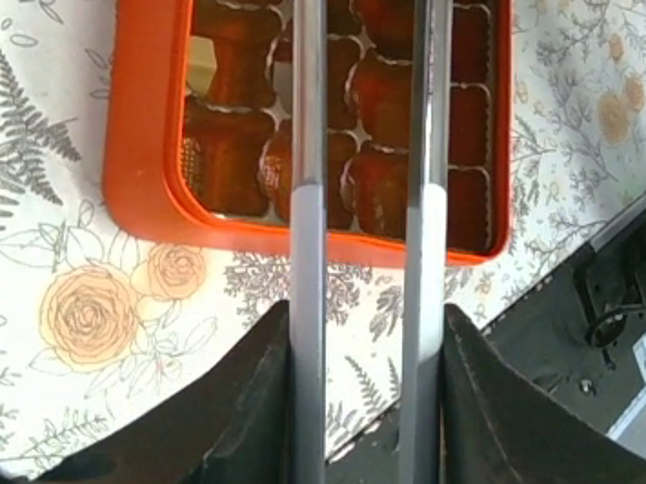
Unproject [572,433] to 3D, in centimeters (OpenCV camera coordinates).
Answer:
(2.7, 2.1, 8.3)

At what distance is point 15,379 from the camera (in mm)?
296

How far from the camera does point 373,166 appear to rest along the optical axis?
13.99 inches

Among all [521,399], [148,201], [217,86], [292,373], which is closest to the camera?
[521,399]

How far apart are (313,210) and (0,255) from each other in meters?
0.21

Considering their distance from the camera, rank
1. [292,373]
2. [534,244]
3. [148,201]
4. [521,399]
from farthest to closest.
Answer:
[534,244] > [148,201] > [292,373] > [521,399]

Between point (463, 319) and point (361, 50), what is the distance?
0.821 ft

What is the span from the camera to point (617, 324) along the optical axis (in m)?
0.53

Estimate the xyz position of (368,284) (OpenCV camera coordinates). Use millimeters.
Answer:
(24, 22, 404)

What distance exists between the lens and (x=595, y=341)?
51.6 cm

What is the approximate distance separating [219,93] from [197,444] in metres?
0.25

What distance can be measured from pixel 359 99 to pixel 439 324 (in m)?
0.25

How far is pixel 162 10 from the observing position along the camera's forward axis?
0.955 ft

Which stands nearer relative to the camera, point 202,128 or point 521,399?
point 521,399

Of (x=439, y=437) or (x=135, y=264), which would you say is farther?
(x=135, y=264)

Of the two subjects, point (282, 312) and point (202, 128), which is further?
point (202, 128)

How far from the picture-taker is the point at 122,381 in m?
0.32

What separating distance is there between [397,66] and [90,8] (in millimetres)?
137

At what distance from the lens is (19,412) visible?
0.970 ft

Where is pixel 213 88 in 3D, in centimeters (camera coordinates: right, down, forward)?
(-4.3, -6.2, 31.6)

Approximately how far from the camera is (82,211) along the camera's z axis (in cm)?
31.5

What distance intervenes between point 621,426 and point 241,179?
359mm

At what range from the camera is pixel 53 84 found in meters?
0.31
